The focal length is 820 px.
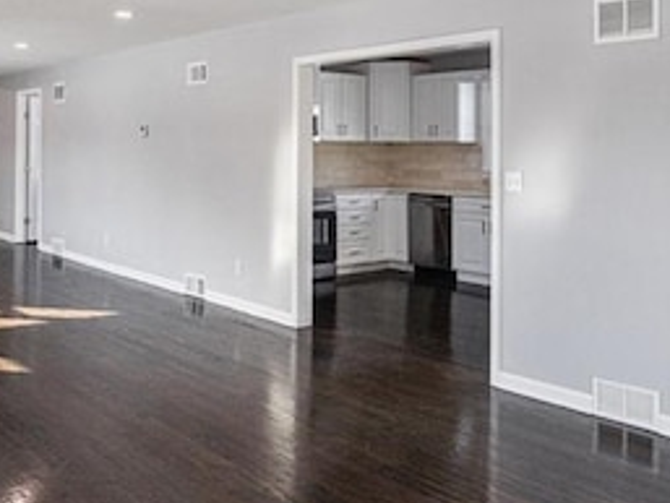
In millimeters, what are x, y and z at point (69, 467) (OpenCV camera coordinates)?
(-1172, 935, 3712)

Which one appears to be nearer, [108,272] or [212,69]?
[212,69]

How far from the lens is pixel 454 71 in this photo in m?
8.78

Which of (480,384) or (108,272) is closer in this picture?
(480,384)

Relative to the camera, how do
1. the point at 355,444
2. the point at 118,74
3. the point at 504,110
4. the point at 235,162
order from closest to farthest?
the point at 355,444
the point at 504,110
the point at 235,162
the point at 118,74

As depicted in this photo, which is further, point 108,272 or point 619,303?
point 108,272

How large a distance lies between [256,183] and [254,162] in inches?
6.9

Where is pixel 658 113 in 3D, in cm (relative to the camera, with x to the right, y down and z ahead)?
(162, -70, 410)

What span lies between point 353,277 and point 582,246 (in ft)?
14.8

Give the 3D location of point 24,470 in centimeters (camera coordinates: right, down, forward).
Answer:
(-135, 94, 366)

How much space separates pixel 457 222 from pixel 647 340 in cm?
424

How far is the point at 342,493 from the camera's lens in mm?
3492

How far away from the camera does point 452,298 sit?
7.76 m

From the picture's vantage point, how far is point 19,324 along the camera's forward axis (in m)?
6.52

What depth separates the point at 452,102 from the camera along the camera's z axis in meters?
8.74

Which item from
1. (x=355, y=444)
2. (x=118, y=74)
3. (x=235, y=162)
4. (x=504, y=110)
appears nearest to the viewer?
(x=355, y=444)

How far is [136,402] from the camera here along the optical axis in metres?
4.63

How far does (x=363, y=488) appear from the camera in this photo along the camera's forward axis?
3.54 m

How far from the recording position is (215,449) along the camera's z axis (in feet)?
13.0

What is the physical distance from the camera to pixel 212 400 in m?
4.70

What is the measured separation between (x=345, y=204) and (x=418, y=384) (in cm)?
406

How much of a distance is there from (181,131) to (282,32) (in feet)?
5.94

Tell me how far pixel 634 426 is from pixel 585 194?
121cm
